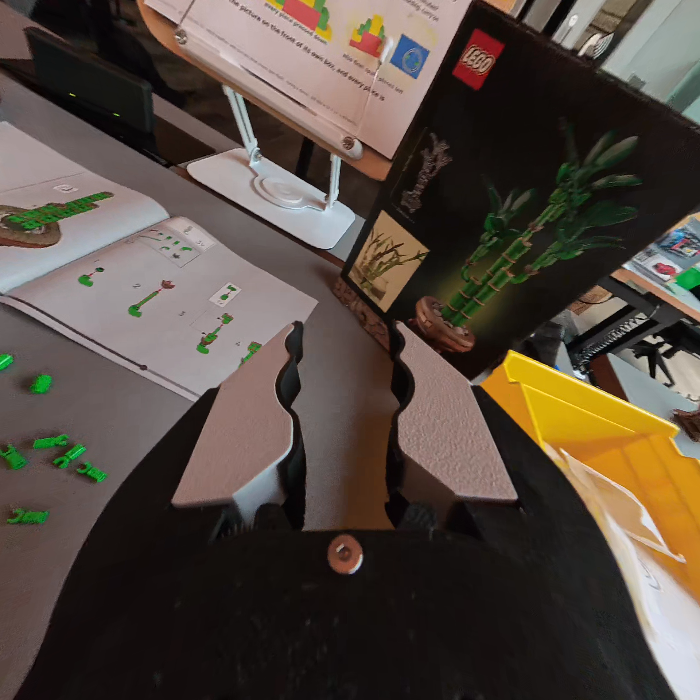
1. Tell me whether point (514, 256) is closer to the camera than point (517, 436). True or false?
False
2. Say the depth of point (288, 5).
~0.280 m
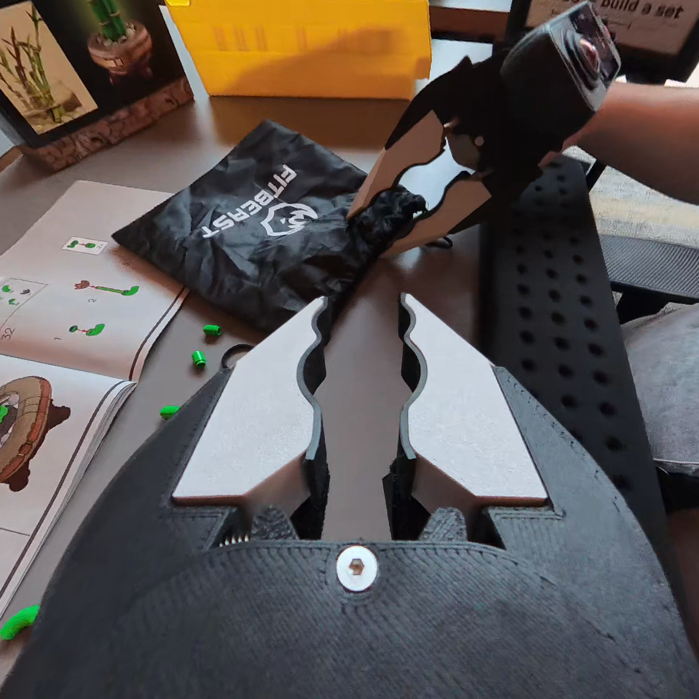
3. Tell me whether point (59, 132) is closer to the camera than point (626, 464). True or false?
False
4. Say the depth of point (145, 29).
~0.357 m
